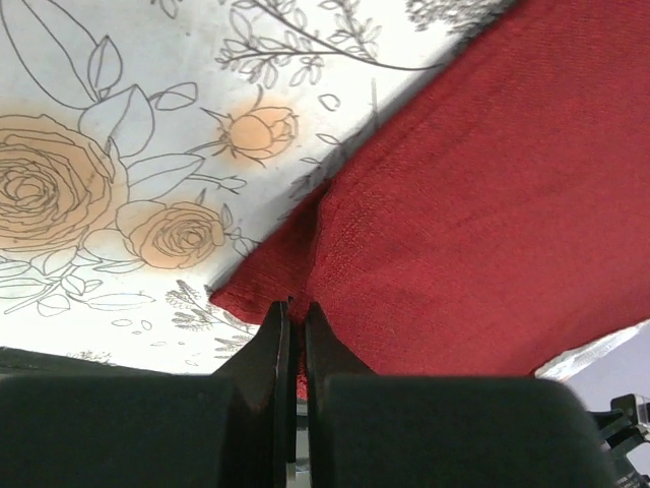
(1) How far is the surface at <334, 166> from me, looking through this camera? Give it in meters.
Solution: 0.135 m
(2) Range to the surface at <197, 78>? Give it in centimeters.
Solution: 9.6 cm
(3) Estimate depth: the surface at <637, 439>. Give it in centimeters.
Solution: 47.3 cm
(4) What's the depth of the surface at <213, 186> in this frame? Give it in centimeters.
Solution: 12.0 cm
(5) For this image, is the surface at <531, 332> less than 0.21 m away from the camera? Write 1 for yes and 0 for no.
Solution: 0
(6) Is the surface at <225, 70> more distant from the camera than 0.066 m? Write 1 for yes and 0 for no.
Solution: 1
